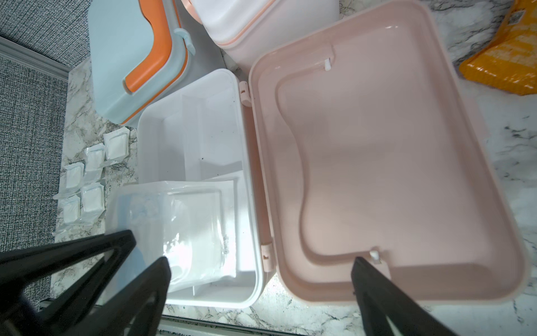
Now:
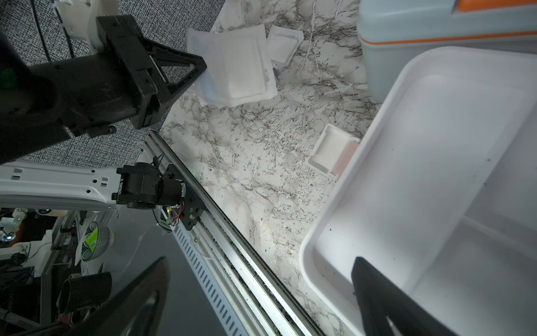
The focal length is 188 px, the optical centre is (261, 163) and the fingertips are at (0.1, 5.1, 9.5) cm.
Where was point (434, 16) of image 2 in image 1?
[126, 99]
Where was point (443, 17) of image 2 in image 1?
[130, 97]
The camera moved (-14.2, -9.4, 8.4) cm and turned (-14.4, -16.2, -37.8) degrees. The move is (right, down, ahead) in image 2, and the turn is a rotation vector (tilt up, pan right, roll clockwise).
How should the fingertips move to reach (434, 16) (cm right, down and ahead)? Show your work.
Same point in image 1: (126, 99)
Lens distortion: small
With the camera's turn undone = (126, 99) rotated by (14.4, 16.2, 37.8) degrees = (258, -5)
Parallax in x = 258 - 434 = -176 px
Pixels from centre = 258 - 261 = -3 px
Depth = (focal length * move right - pixels from centre * move ahead) / parallax = (188 * (-14.2) - (-3) * 8.4) / (-176) = (-2669.6 - (-25.2)) / (-176) = -2644.4 / (-176) = 15.0 cm
Right of the camera ≈ 13.9 cm
Down from the camera ≈ -10.9 cm
From the fingertips = (right, down, depth) - fingertips = (13.9, -10.9, 15.0) - (0.1, 5.1, 9.5) = (13.8, -16.0, 5.5) cm
Between the fingers? no
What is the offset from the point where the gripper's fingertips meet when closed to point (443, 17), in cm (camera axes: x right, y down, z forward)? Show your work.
Same point in image 1: (130, 97)
Lens distortion: small
With the camera's turn undone = (130, 97) rotated by (14.4, 16.2, 37.8) degrees = (262, -6)
Parallax in x = 262 - 443 = -181 px
Pixels from centre = 262 - 261 = 1 px
Depth = (focal length * move right - pixels from centre * move ahead) / parallax = (188 * (-14.2) - 1 * 8.4) / (-181) = (-2669.6 - 8.4) / (-181) = -2678 / (-181) = 14.8 cm
Right of the camera ≈ 14.4 cm
Down from the camera ≈ -10.7 cm
From the fingertips = (right, down, depth) - fingertips = (14.4, -10.7, 14.8) - (0.1, 5.1, 9.5) = (14.3, -15.8, 5.3) cm
Between the fingers? no
